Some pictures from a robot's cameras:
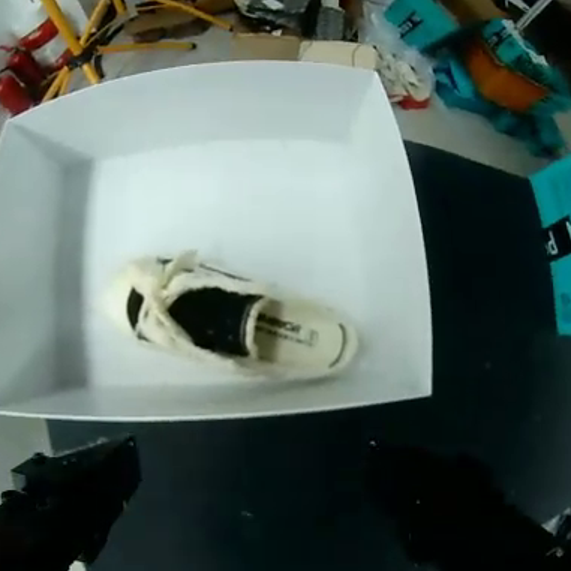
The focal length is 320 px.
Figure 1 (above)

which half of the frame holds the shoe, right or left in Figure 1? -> Left.
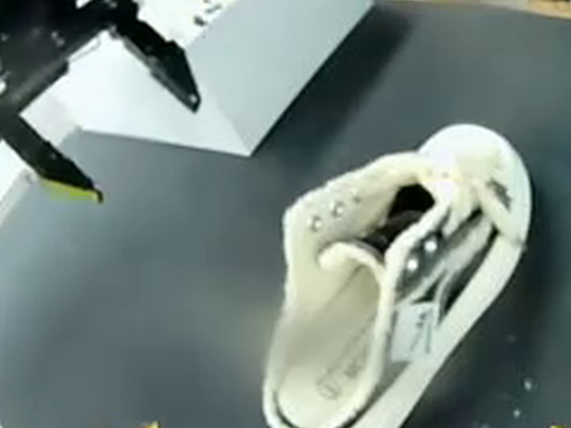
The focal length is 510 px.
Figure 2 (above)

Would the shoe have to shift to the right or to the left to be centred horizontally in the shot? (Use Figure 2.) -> Left.
